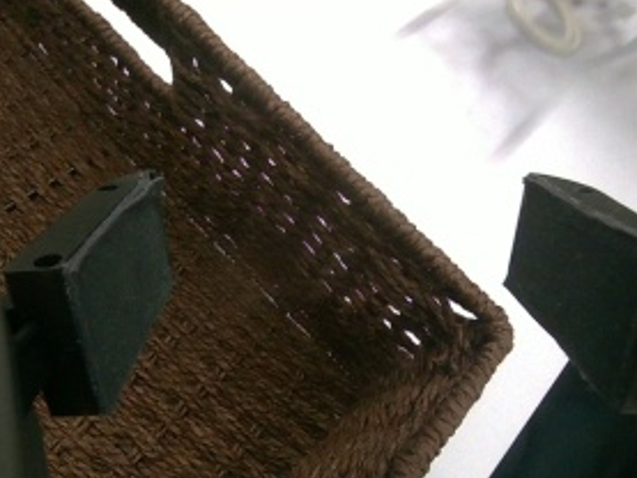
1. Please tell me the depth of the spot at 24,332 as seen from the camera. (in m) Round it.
It's roughly 0.07 meters from the lens.
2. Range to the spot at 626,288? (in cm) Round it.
Roughly 8 centimeters from the viewpoint.
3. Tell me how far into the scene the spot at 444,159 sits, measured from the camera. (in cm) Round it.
Looks like 33 centimeters.
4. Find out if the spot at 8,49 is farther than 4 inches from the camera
yes
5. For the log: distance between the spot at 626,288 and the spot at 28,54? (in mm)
They're about 312 millimeters apart.
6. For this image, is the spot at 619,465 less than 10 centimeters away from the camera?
no
